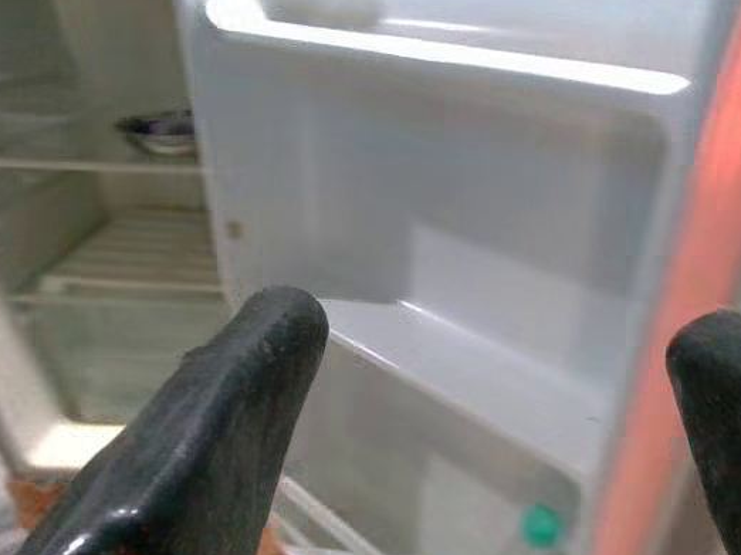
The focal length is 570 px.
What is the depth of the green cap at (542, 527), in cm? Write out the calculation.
Actual size ≈ 3.3 cm
Edges: (542, 504), (542, 547)
Size in pixels = 547 − 504 = 43 px
Distance = focal length × actual size ÷ size in pixels = 570 × 3.3 ÷ 43 = 43.7 cm
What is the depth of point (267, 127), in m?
0.429
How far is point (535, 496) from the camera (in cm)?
44.5
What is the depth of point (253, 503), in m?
0.076
